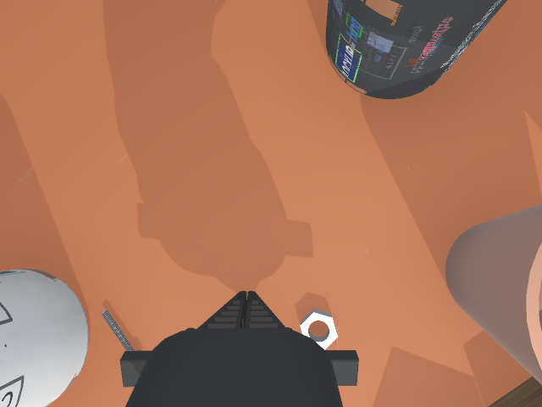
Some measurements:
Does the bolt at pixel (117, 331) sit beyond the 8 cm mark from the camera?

Yes.

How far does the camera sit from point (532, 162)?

17.5 cm.

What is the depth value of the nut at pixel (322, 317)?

17.3 cm.

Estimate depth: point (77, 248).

19.9 cm.

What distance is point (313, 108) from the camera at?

18.9 cm.

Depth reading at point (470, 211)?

17.7 cm.

